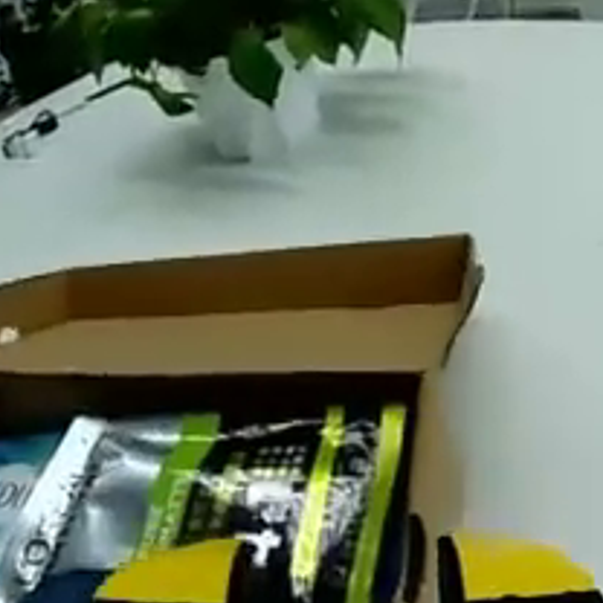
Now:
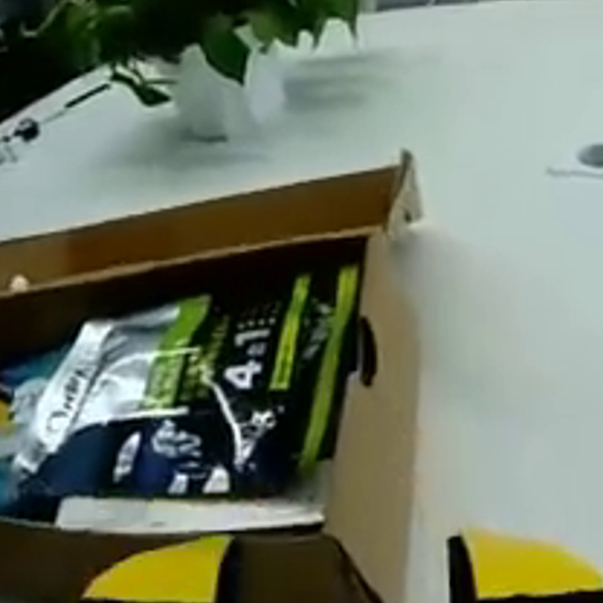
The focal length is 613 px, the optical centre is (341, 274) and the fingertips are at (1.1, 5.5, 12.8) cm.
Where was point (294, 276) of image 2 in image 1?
[325, 406]
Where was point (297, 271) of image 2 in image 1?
[329, 399]
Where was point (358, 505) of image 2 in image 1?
out of view
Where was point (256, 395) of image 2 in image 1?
[277, 578]
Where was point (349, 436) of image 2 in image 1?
out of view
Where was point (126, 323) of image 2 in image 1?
[122, 430]
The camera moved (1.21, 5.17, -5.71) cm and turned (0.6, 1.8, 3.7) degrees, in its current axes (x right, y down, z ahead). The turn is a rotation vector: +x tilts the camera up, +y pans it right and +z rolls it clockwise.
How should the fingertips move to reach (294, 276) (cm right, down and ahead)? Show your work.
Same point in image 1: (325, 406)
Lens distortion: small
Without the rotation = (325, 406) rotated by (-0.6, -1.8, -3.7) degrees = (314, 414)
Parallax in y = 414 - 276 = 138 px
Pixels from centre = 414 - 274 = 140 px
Depth = (focal length * move down - pixels from centre * move ahead) / parallax = (613 * 5.17 - 140 * (-5.71)) / 138 = (3169.21 - (-799.4)) / 138 = 3968.61 / 138 = 28.8 cm
Right of the camera = (x - centre x) * depth / focal length = (294 - 341) * 28.8 / 613 = -2.2 cm
Down from the camera = (y - centre y) * depth / focal length = (276 - 274) * 28.8 / 613 = 0.1 cm
Offset = (right, down, depth) - fingertips = (-2.2, 0.1, 28.8) - (1.1, 5.5, 12.8) = (-3.3, -5.4, 16.0) cm
Between the fingers? no
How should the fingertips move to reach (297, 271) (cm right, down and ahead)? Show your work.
Same point in image 1: (329, 399)
Lens distortion: small
Without the rotation = (329, 399) rotated by (-0.6, -1.8, -3.7) degrees = (318, 407)
Parallax in y = 407 - 271 = 136 px
Pixels from centre = 407 - 274 = 133 px
Depth = (focal length * move down - pixels from centre * move ahead) / parallax = (613 * 5.17 - 133 * (-5.71)) / 136 = (3169.21 - (-759.43)) / 136 = 3928.64 / 136 = 28.9 cm
Right of the camera = (x - centre x) * depth / focal length = (297 - 341) * 28.9 / 613 = -2.1 cm
Down from the camera = (y - centre y) * depth / focal length = (271 - 274) * 28.9 / 613 = -0.1 cm
Offset = (right, down, depth) - fingertips = (-2.1, -0.1, 28.9) - (1.1, 5.5, 12.8) = (-3.2, -5.6, 16.1) cm
Between the fingers? no
